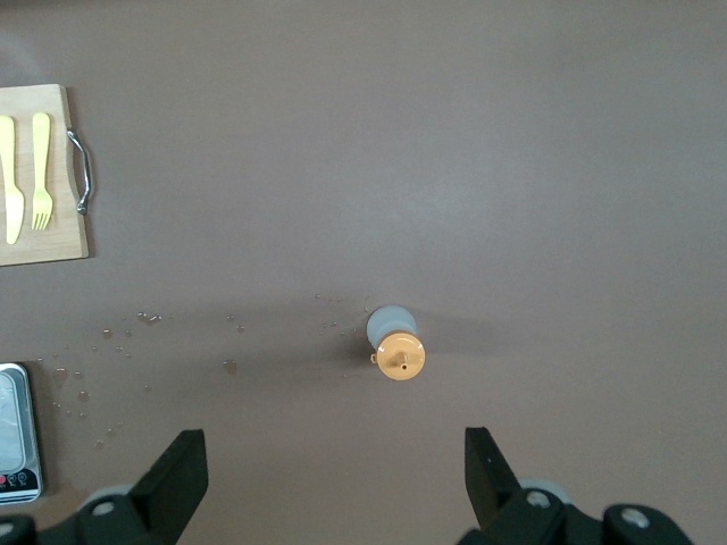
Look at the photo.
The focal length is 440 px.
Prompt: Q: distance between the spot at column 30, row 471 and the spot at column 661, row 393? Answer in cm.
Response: 92.5 centimetres

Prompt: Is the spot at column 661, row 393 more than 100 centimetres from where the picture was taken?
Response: No

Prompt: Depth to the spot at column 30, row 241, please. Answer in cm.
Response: 60.9 centimetres

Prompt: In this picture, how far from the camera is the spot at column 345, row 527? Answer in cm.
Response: 65.8 centimetres

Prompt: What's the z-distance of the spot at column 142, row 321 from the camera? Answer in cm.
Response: 63.5 centimetres

